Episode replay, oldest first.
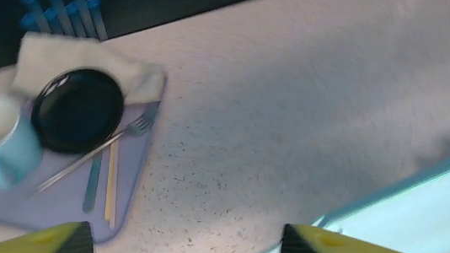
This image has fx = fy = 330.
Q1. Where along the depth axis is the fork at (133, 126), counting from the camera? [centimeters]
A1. 50.7 cm

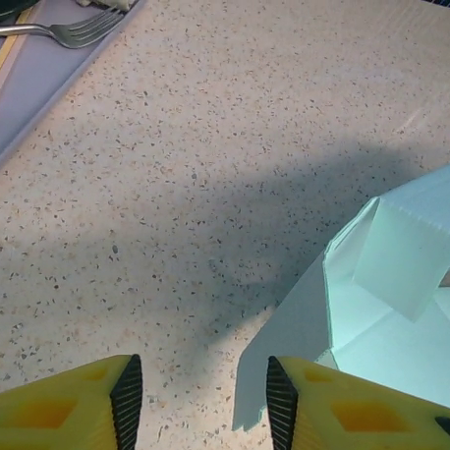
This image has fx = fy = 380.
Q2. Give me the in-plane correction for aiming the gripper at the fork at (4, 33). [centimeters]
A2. Left: 14.7 cm, then up: 7.8 cm

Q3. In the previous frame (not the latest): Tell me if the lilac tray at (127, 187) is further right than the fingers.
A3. No

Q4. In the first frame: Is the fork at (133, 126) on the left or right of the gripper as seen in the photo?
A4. Left

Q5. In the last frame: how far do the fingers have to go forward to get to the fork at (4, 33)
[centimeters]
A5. 23.9 cm

